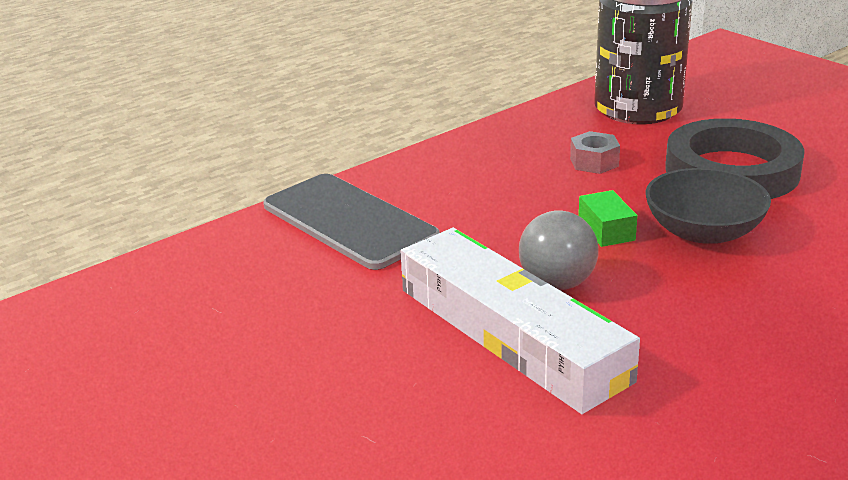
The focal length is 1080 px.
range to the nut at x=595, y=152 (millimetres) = 923
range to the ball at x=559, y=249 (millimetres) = 742
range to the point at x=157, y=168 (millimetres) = 2512
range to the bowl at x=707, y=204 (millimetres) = 864
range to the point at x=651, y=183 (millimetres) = 849
